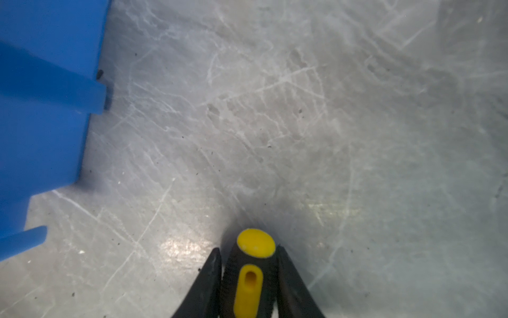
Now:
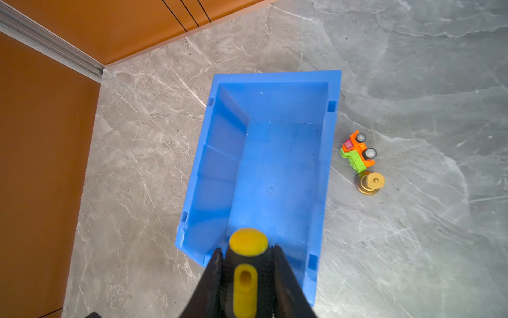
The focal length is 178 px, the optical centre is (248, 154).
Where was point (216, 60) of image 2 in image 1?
out of view
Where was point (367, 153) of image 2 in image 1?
out of view
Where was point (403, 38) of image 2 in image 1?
out of view
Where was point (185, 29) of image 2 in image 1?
out of view
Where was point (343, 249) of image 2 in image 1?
[170, 126]
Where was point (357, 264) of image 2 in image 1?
[196, 156]
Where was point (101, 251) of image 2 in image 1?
out of view
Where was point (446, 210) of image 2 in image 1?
[392, 21]
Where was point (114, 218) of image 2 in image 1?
out of view
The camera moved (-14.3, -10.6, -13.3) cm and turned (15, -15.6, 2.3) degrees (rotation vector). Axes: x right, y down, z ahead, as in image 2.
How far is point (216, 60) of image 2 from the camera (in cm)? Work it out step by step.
Match in image 1: out of view, so can't triangulate
Depth ≈ 38.5 cm
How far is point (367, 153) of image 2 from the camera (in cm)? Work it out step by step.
Match in image 1: out of view, so can't triangulate
Depth ≈ 22.7 cm
